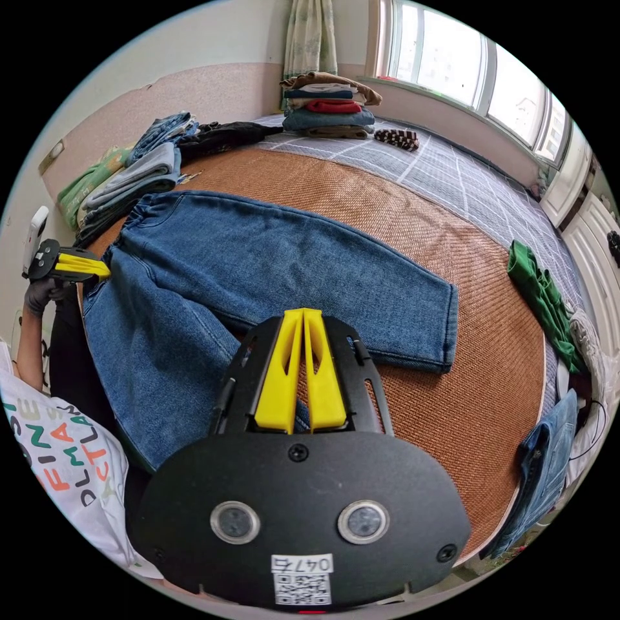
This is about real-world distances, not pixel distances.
Distance (point (240, 231), point (272, 229))	3 inches
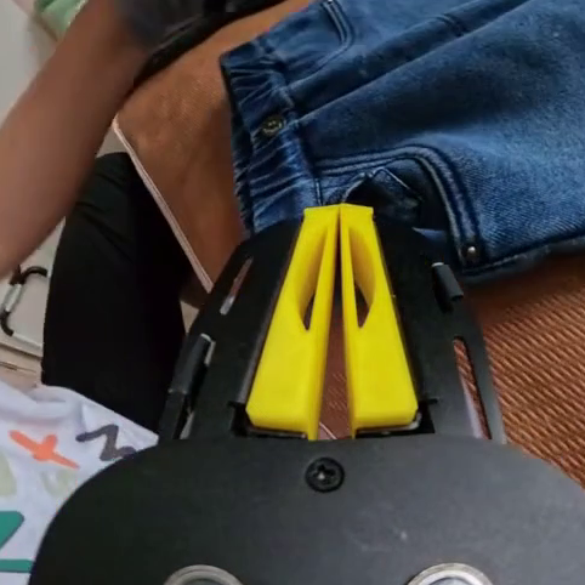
Distance (point (56, 312), point (219, 198))	18 inches
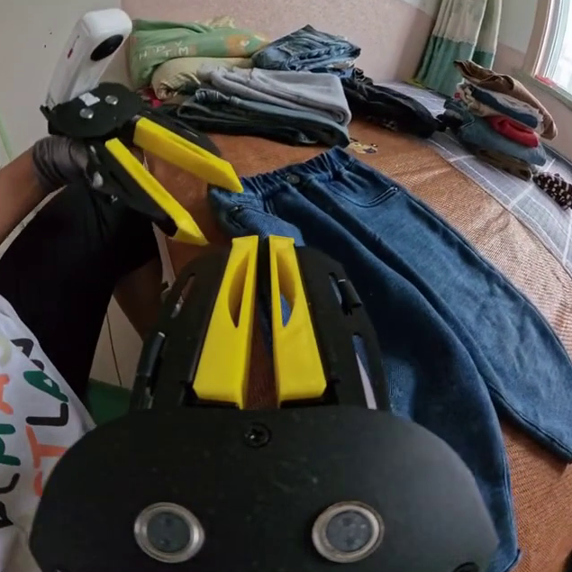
Distance (point (267, 140), point (467, 199))	26 inches
